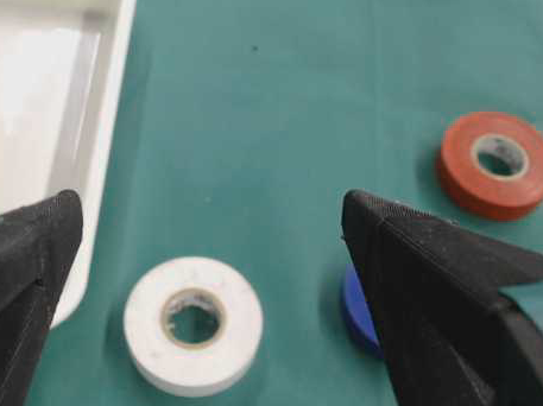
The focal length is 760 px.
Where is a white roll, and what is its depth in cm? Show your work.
Position in the image: (190, 370)
Edges: (193, 257), (193, 395)
Size in pixels = 395 - 257 = 138 px
Real size ≈ 7.9 cm
Distance from the camera = focal length · real size / size in pixels = 760 · 7.9 / 138 = 43.5 cm
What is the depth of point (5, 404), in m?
0.128
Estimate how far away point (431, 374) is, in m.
0.128
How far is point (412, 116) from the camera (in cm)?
52.2
